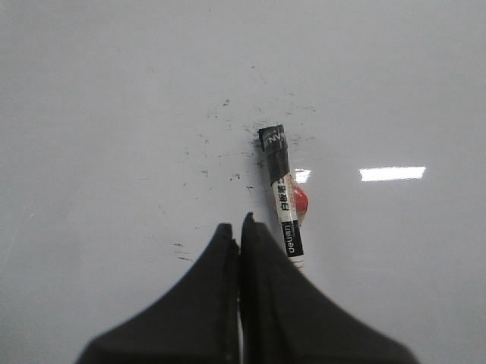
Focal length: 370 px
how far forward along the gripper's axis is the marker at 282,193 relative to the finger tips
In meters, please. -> 0.177
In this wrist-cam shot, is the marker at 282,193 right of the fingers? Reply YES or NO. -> YES
